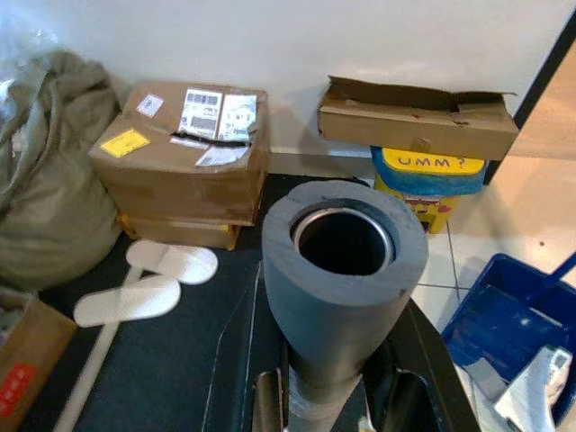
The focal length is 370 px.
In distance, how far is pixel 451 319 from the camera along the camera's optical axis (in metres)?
0.846

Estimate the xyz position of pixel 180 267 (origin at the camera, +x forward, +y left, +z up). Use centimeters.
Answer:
(100.9, 29.4, -15.8)

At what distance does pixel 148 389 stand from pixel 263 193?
0.613 metres

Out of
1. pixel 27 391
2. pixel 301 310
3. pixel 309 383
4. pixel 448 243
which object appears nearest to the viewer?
pixel 301 310

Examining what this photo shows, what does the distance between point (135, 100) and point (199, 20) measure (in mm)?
270

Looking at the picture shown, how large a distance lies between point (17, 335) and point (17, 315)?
11.8 centimetres

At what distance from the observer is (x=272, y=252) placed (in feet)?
0.205

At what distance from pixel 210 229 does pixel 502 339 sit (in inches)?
30.51

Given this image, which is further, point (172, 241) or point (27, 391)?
point (172, 241)

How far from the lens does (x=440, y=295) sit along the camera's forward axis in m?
0.949

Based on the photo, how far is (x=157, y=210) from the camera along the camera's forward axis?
37.70 inches

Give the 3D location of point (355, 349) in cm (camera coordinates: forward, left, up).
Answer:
(6.8, -1.3, -2.6)

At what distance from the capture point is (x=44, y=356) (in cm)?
83.0

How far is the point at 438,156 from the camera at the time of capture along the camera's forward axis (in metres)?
0.864

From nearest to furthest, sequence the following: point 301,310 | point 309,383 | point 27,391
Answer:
point 301,310 → point 309,383 → point 27,391

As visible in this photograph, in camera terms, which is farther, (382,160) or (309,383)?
(382,160)

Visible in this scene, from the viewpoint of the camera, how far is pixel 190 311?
933 millimetres

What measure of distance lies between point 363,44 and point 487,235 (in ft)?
2.092

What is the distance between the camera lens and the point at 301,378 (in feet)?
0.265

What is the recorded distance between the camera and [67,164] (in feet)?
2.759

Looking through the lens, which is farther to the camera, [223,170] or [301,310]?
[223,170]

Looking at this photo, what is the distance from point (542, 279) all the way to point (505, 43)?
1.799 feet

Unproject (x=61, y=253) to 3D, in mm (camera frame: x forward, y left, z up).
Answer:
(878, 541, -104)
